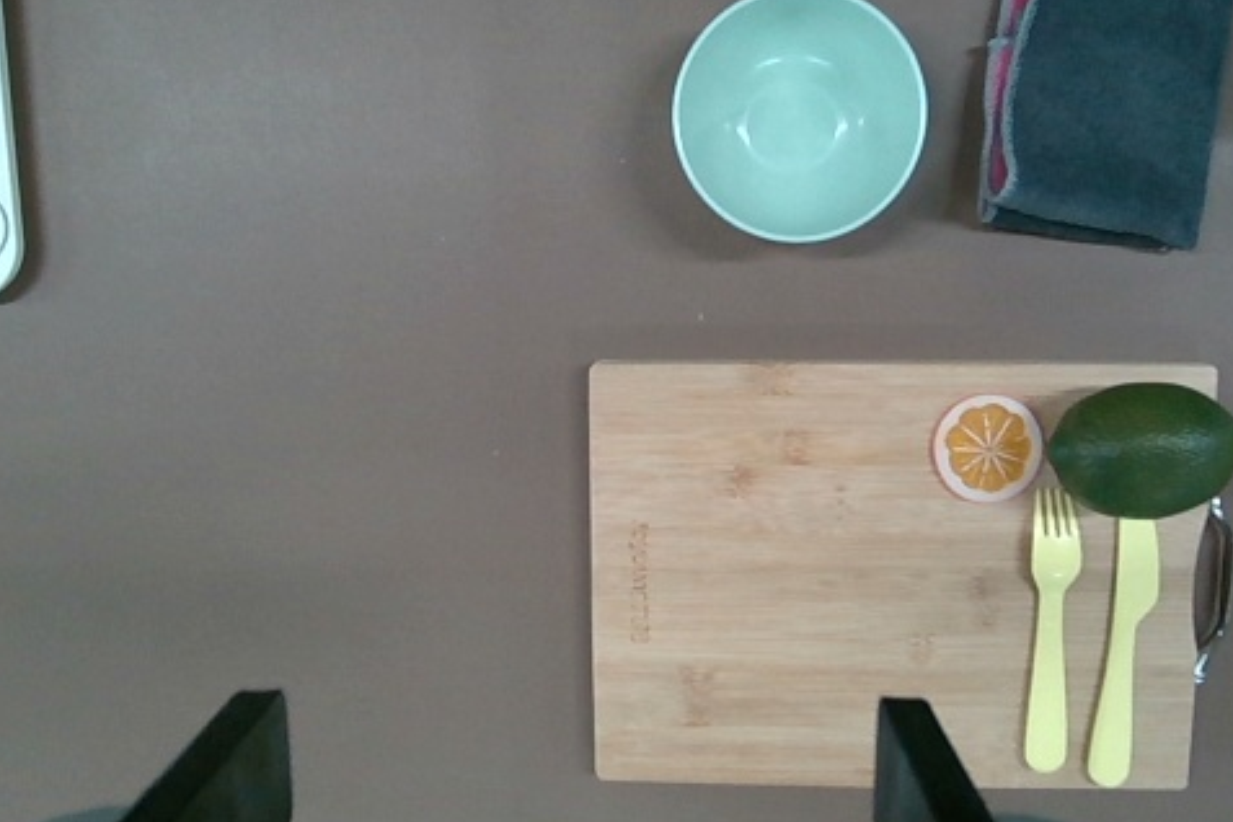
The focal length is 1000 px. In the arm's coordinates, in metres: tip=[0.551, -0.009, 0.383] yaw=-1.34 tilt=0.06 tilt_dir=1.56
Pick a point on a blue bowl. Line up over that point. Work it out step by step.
Blue bowl: at (797, 89)
Spot straight below the gripper: (674, 398)
Gap right in the picture ≈ 0.065 m
Gap up in the picture ≈ 0.160 m
Picture right, in the arm's axes = (cos(yaw), sin(yaw)) = (cos(-1.34), sin(-1.34)) = (0.229, -0.973)
Picture up, in the arm's axes = (-sin(yaw), cos(yaw)) = (0.973, 0.229)
Move = gap right × picture right + gap up × picture up = 0.065 × (0.229, -0.973) + 0.160 × (0.973, 0.229) = (0.171, -0.027) m
Goal = tip + move = (0.551, -0.009) + (0.171, -0.027) = (0.722, -0.036) m
Length of the move = √(0.171² + (-0.027)²) = 0.173 m
Lined up to begin with (within 0.02 m)? 0.173 ≥ 0.02, so no
